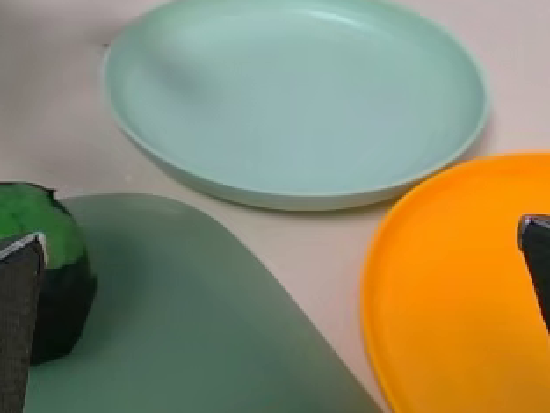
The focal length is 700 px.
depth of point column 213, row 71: 39.6 cm
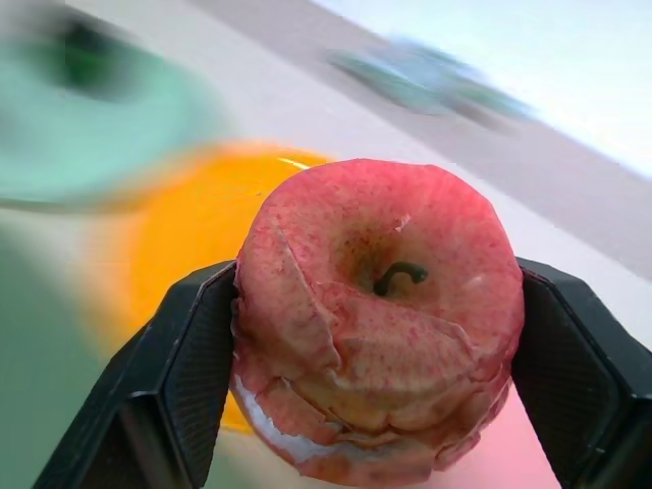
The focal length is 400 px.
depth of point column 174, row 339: 6.4 cm
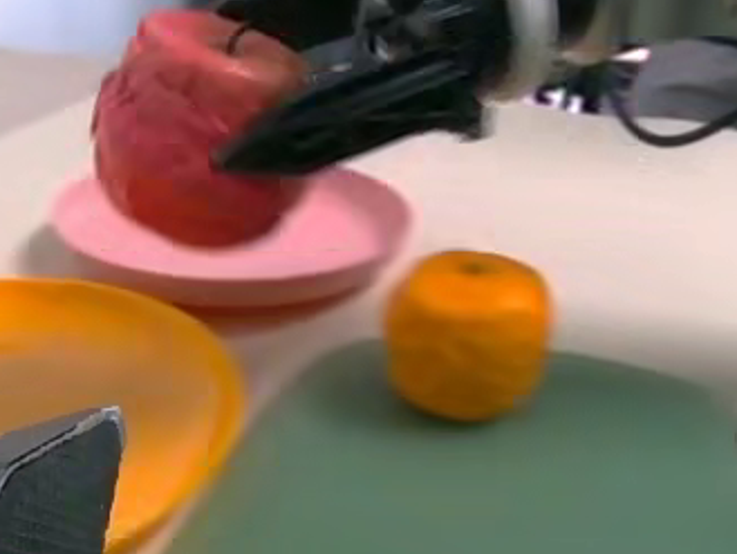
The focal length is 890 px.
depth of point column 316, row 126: 28.3 cm
